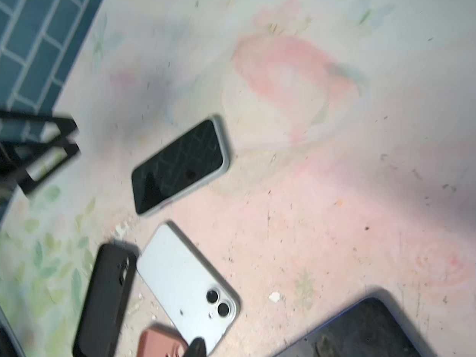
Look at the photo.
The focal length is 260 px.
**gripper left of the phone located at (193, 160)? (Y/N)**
N

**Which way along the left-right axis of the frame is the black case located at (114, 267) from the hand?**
left

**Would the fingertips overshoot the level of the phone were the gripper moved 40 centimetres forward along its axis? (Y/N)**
Y

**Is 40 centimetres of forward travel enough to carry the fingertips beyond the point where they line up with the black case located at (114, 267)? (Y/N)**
Y

